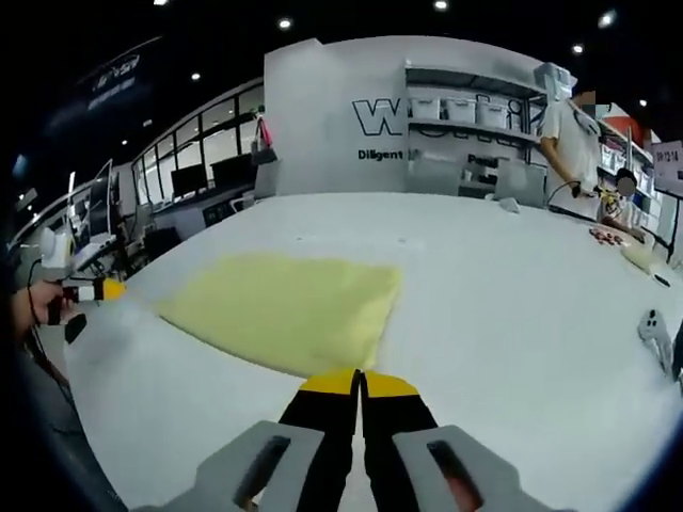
the spot at pixel (334, 131) to the garment at (288, 309) dist (meters): 2.6
the spot at pixel (314, 179) ↔ the spot at pixel (497, 195) distance (meters): 2.1
farther item, the spot at pixel (334, 131) vs the garment at (288, 309): spot at pixel (334, 131)
viewer distance to the spot at pixel (497, 195) (meters): 1.6
nearer the camera, the spot at pixel (314, 179) or the spot at pixel (270, 370): spot at pixel (270, 370)
depth reading for the spot at pixel (284, 133) (meters): 2.3
